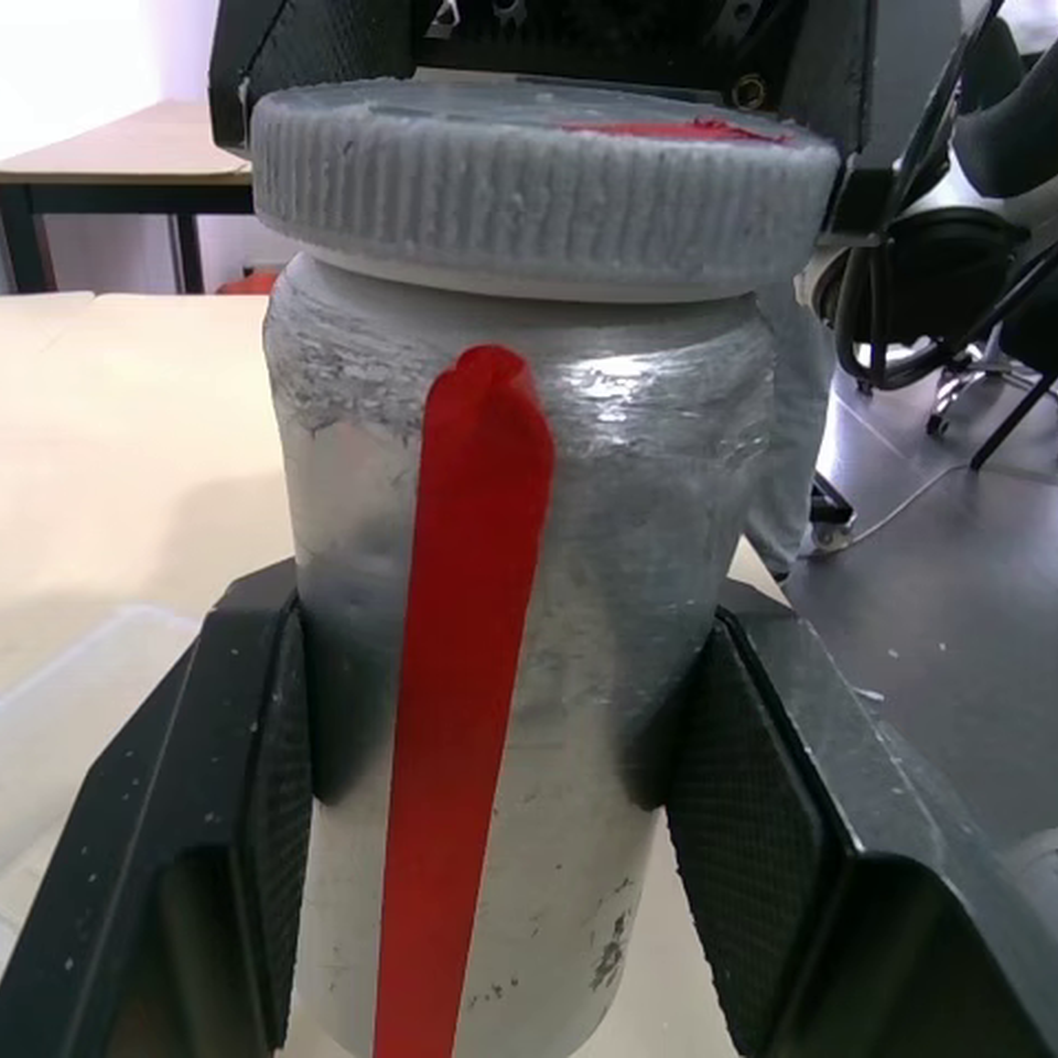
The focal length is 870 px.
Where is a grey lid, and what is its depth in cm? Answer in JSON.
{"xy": [461, 186], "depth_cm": 5.9}
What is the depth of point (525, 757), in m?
0.076
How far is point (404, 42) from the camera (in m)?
0.122
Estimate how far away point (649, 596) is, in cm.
7.1
